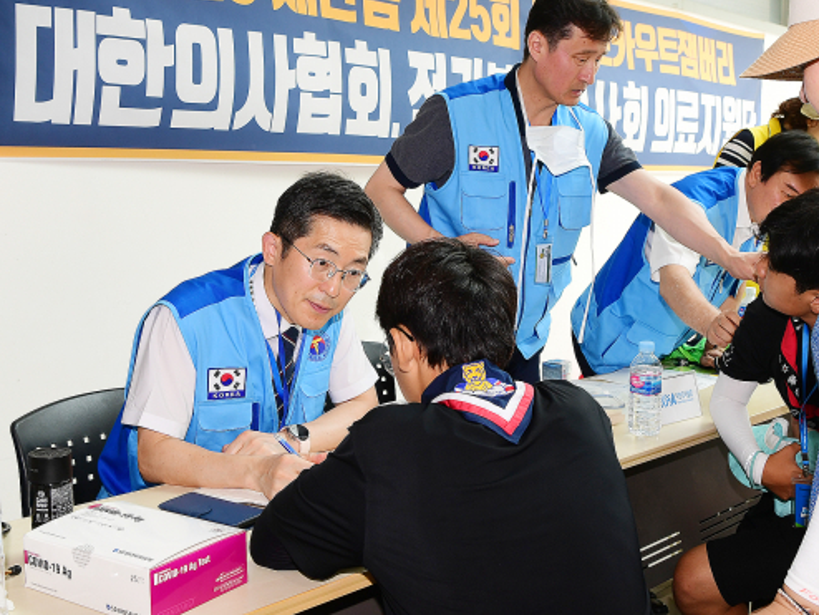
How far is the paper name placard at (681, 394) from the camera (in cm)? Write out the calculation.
Opposite edges: (666, 370), (666, 425)
Real size ≈ 13.7 cm
Size in the image = 425 - 370 = 55 px
Focal length ≈ 820 px
Distance from the camera = focal length · real size / size in the image = 820 · 13.7 / 55 = 204.3 cm
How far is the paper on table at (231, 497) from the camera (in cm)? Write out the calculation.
Opposite edges: (196, 489), (269, 501)
Real size ≈ 13.0 cm
Size in the image = √((269 - 196)² + (501 - 489)²) = 74 px
Distance from the camera = focal length · real size / size in the image = 820 · 13.0 / 74 = 144.1 cm
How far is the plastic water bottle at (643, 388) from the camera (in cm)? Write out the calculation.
Opposite edges: (646, 340), (644, 435)
Real size ≈ 22.5 cm
Size in the image = √((646 - 644)² + (435 - 340)²) = 95 px
Distance from the camera = focal length · real size / size in the image = 820 · 22.5 / 95 = 194.2 cm
